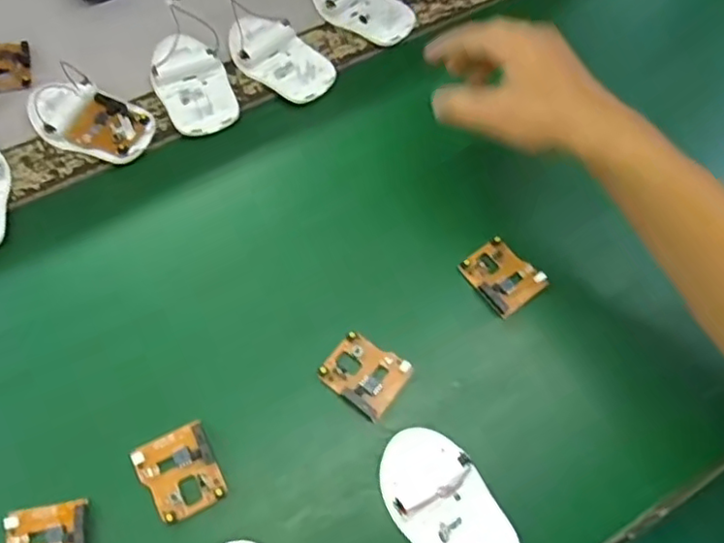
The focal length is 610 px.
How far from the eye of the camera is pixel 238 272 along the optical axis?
0.790 meters

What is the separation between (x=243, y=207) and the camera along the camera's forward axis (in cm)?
77.2

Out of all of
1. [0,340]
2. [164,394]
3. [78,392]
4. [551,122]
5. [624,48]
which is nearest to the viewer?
[551,122]

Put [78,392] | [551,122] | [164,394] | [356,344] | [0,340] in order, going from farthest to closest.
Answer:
[164,394] > [78,392] > [0,340] > [356,344] > [551,122]

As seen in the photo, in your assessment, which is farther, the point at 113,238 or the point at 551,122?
the point at 113,238

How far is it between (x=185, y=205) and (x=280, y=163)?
12.8 cm

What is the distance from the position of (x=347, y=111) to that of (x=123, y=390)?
1.394ft

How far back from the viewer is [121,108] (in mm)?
466

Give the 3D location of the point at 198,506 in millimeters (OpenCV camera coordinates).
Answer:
(-100, 143, 374)

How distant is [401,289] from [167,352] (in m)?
0.313

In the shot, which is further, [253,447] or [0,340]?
[253,447]

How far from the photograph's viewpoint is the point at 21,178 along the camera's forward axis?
45.1 centimetres

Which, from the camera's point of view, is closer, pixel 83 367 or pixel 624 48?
pixel 83 367

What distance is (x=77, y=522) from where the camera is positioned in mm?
359

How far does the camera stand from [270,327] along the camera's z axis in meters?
0.815

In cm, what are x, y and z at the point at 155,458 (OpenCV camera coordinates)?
(-12.9, 11.6, 38.2)

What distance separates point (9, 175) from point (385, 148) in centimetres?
43.8

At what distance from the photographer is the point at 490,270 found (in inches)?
17.89

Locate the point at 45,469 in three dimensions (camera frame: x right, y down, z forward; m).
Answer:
(-0.329, 0.205, 0.632)

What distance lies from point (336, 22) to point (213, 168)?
271 millimetres

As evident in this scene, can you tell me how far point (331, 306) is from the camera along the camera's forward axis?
2.722 feet

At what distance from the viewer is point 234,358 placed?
796 millimetres

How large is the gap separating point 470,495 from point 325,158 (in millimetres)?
489
